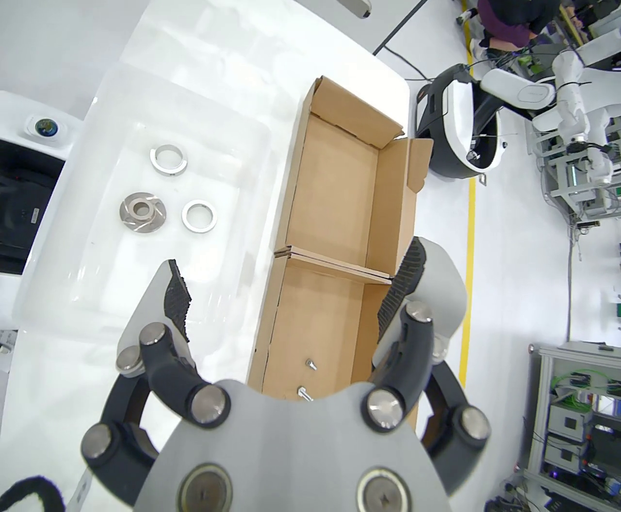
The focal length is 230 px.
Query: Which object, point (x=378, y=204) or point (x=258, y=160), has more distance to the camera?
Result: point (x=378, y=204)
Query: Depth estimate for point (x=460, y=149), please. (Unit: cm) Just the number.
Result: 141
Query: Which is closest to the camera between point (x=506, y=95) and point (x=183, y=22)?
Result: point (x=183, y=22)
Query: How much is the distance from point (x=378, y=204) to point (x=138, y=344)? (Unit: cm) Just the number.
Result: 49
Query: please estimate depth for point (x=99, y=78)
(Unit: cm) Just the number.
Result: 87
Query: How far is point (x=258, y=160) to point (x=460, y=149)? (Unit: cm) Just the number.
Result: 155
